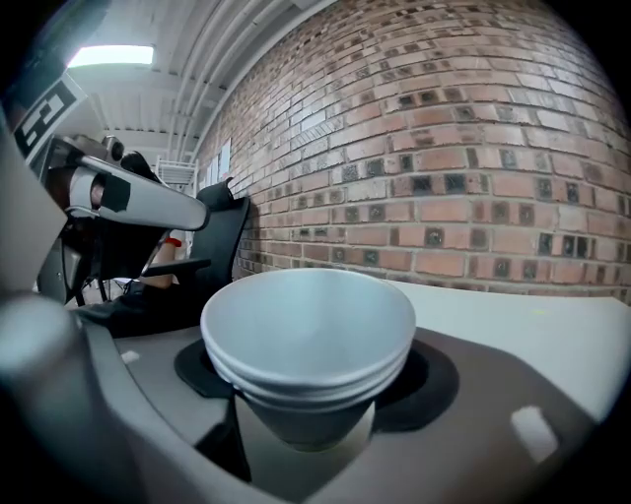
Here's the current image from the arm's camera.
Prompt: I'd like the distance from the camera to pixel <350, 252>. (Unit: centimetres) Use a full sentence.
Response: The depth at pixel <350, 252> is 40.4 cm.

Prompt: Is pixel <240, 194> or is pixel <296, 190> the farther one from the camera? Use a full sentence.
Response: Between pixel <240, 194> and pixel <296, 190>, the more distant from the lens is pixel <240, 194>.

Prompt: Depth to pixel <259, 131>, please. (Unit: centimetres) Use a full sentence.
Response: Pixel <259, 131> has a depth from the camera of 64.0 cm.

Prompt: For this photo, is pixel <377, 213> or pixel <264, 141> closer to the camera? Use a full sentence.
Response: Depth-wise, of pixel <377, 213> and pixel <264, 141>, the nearer is pixel <377, 213>.

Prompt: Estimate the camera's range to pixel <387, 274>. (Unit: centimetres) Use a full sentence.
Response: In camera coordinates, pixel <387, 274> has a depth of 34.2 cm.

